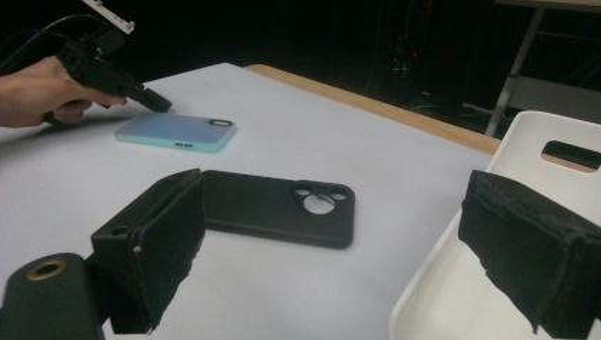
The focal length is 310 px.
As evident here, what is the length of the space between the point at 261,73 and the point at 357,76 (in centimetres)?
101.6

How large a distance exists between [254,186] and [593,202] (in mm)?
300

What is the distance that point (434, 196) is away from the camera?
0.318m

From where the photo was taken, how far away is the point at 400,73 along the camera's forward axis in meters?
1.807

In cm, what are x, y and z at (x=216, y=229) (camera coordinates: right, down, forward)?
(-7.4, 5.2, 27.2)

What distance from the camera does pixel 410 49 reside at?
75.37 inches

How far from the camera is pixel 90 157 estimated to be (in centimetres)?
36.4

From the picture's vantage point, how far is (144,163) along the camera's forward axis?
35.6 cm

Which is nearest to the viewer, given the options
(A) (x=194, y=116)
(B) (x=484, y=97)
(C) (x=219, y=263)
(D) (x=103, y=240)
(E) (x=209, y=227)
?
(D) (x=103, y=240)

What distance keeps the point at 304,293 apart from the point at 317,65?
1.536m

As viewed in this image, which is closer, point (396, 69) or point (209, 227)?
point (209, 227)

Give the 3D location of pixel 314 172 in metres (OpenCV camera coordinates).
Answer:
(0.016, 0.002, 0.351)

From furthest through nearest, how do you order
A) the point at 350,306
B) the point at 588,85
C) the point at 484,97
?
the point at 484,97, the point at 588,85, the point at 350,306

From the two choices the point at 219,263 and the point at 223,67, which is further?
the point at 223,67

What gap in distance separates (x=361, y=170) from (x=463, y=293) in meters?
0.164

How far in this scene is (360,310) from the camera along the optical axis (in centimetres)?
21.5

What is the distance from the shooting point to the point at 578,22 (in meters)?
1.340

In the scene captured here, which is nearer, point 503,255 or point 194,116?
point 503,255

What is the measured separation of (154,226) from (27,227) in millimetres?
294

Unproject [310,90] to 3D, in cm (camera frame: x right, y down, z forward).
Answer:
(1.9, -15.4, 60.2)

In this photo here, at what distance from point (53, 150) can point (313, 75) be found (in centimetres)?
141.4

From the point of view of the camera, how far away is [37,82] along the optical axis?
35.1 centimetres

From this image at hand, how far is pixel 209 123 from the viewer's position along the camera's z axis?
420 millimetres
